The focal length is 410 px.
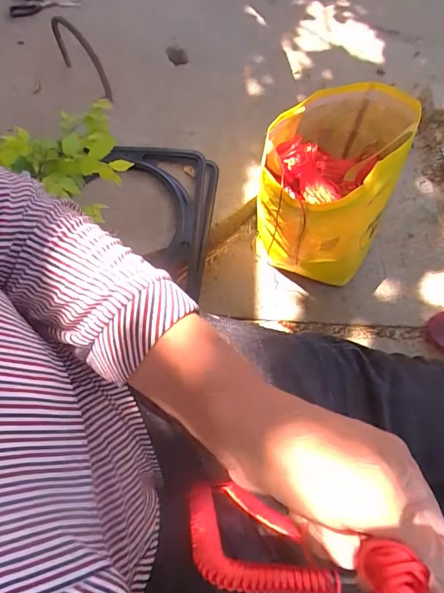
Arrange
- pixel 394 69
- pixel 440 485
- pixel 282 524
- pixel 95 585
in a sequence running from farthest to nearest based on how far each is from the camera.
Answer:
pixel 394 69 > pixel 440 485 > pixel 282 524 > pixel 95 585

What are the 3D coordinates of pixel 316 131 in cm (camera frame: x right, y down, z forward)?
(17.1, -29.9, 72.1)

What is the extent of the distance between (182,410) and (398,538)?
0.12 metres

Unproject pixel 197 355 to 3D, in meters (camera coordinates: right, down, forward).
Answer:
(-0.014, 0.032, 0.234)

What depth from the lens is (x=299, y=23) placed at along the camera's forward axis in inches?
41.96

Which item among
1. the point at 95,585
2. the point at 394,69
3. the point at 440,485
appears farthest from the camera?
the point at 394,69

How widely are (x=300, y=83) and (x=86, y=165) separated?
83.1cm

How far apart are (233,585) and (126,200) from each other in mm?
631

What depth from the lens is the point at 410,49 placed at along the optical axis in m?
1.02

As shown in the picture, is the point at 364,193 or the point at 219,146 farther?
the point at 219,146

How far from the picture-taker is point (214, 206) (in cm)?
74.7

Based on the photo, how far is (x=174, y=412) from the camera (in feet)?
0.83

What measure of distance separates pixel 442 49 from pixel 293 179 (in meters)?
0.69

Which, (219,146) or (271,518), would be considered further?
(219,146)

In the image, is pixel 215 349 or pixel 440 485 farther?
pixel 440 485

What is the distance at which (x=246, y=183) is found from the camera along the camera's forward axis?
0.77m

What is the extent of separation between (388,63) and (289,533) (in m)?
1.11

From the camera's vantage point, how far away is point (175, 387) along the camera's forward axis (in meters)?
0.24

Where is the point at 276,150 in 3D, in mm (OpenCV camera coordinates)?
(89, -242, 657)

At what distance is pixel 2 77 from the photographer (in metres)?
0.94

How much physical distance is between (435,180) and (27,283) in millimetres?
874

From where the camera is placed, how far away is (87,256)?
9.94 inches

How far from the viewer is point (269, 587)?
0.29 m
